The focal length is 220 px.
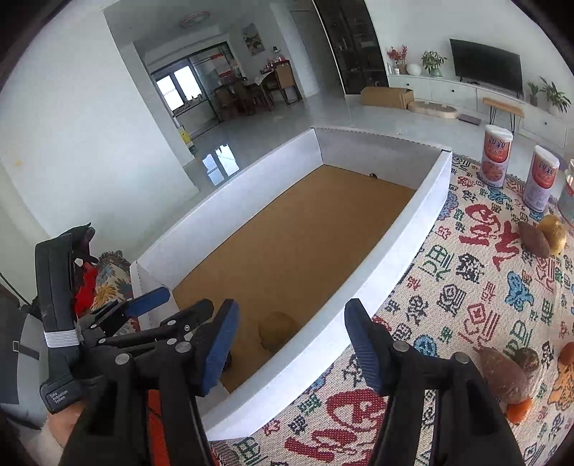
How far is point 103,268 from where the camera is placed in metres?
0.734

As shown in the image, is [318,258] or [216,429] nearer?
[216,429]

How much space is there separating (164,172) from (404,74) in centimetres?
286.8

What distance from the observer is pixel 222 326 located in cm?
9.3

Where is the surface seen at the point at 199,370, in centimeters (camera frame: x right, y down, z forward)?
(-3.3, 4.5, 6.6)

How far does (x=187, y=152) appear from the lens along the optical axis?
2785 millimetres

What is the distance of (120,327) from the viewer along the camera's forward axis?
0.143 m

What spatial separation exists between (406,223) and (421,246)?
0.380ft

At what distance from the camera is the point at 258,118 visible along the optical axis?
3.268m

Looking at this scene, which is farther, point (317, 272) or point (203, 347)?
point (317, 272)

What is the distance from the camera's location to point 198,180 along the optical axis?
2145mm

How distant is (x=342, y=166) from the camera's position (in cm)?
44.5

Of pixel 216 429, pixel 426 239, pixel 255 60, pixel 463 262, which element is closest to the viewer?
pixel 216 429

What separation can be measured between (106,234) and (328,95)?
3822mm

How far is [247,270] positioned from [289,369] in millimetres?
220

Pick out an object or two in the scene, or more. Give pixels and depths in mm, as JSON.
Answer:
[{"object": "woven cloth", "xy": [466, 287], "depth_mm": 211}]

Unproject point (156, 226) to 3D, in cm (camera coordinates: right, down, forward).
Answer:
(-122.4, -18.9, 176.0)

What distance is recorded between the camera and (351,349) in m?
0.221
